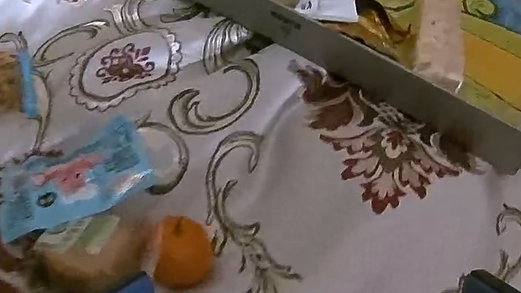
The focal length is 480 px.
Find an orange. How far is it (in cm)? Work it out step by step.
Location: (184, 253)
Opposite edges: (183, 290), (184, 217)
Span in the image = sqrt((184 - 183)^2 + (290 - 217)^2) = 73 px
True span ≈ 3.8 cm
Depth = focal length * true span / span in the image = 480 * 3.8 / 73 = 25.0 cm
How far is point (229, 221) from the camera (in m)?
0.273
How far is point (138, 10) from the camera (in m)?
0.348
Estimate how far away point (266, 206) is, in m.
0.279
